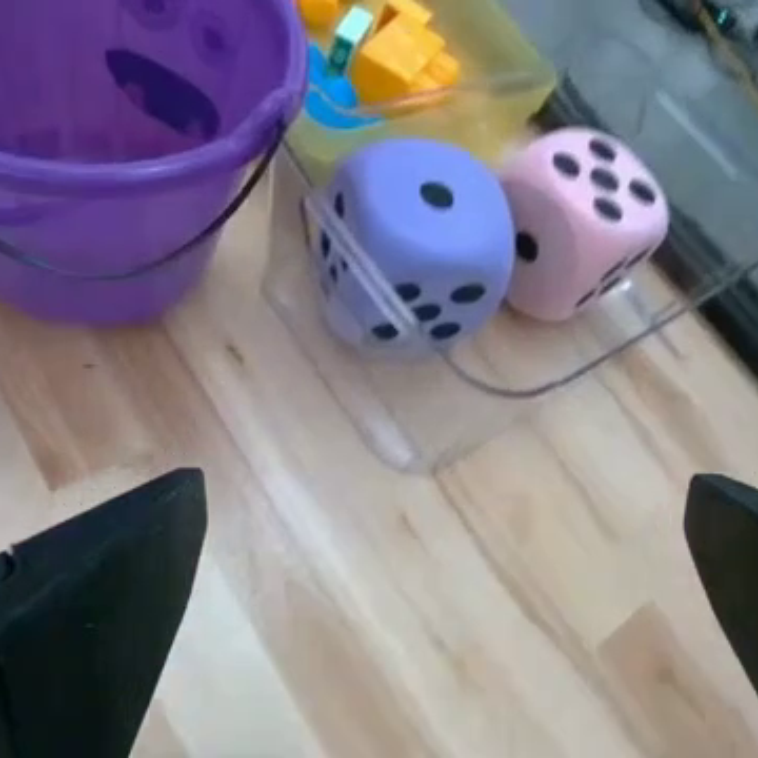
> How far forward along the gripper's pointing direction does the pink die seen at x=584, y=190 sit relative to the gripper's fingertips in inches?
10.7
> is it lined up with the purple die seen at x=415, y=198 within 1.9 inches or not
yes
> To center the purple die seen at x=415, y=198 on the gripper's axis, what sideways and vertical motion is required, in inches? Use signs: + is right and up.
(0.1, 0.9)
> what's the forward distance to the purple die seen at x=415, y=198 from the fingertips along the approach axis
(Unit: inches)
8.9
